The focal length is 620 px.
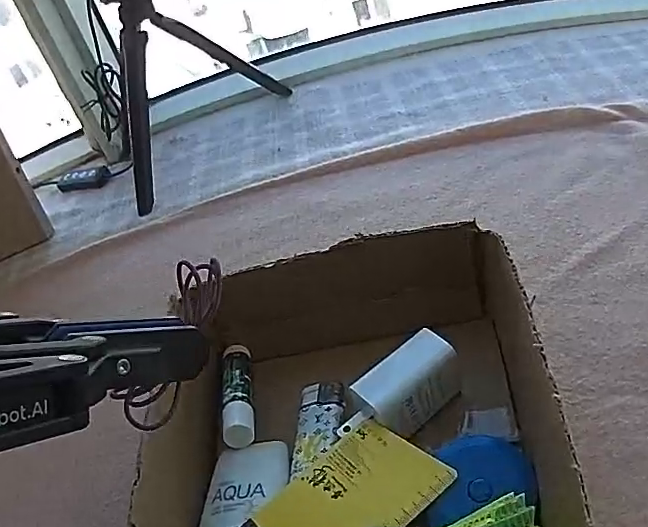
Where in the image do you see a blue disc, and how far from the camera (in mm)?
[489, 476], 233 mm

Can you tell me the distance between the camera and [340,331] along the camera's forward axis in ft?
1.084

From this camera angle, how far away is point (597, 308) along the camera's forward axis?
12.20 inches

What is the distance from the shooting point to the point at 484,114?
0.487m

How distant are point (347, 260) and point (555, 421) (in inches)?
5.33

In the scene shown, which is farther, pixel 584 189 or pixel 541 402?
pixel 584 189

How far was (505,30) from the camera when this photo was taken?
59.1cm

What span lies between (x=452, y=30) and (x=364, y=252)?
1.303 feet

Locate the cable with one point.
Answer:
(196, 287)

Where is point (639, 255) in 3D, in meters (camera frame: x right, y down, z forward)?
(0.183, -0.011, 0.330)

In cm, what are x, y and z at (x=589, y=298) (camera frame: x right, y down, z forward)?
(14.4, 1.5, 31.6)

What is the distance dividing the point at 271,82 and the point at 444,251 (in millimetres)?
357

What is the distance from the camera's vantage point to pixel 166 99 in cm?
65.0

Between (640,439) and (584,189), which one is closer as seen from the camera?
(640,439)

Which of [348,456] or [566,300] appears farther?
[566,300]

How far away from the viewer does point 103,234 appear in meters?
0.521

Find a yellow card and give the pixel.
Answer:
(364, 481)

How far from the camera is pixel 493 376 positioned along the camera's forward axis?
289 mm

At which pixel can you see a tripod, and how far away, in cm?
[135,106], 49.9 cm

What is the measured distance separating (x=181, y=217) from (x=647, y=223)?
342 millimetres

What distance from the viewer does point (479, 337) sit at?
1.016 feet
